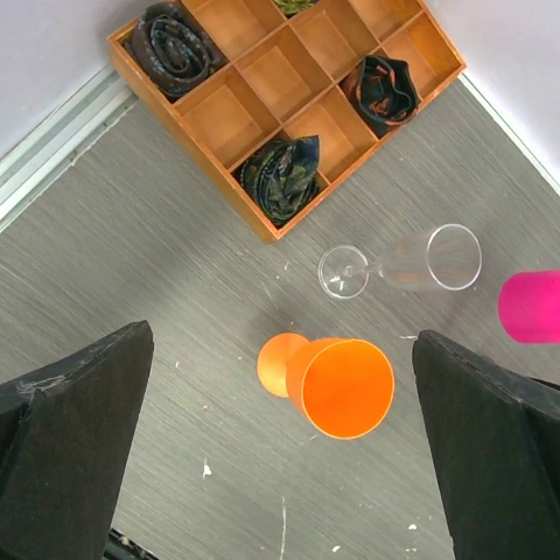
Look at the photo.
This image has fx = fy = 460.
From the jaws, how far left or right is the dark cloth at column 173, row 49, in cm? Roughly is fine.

To be in line with the dark cloth at column 173, row 49, the fingertips should slide 11 cm left.

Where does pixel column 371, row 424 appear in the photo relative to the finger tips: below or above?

Pixel column 371, row 424 appears below the finger tips in the photo.

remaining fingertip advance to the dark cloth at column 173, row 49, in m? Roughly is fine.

Depth-wise, along the approach, the dark cloth at column 173, row 49 lies in front of the fingers by 0.39 m.

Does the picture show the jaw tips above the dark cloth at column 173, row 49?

No.

